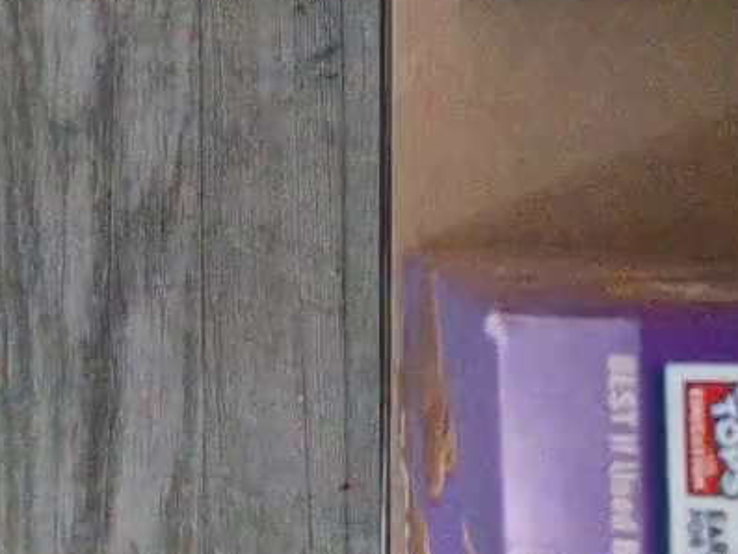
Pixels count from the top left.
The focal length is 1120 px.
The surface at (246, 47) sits 368 millimetres from the camera.
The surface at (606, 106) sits 298 millimetres from the camera.
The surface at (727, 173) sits 299 millimetres from the camera.
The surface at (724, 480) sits 100 millimetres from the camera.
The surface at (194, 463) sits 377 millimetres from the camera.
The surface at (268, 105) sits 369 millimetres from the camera.
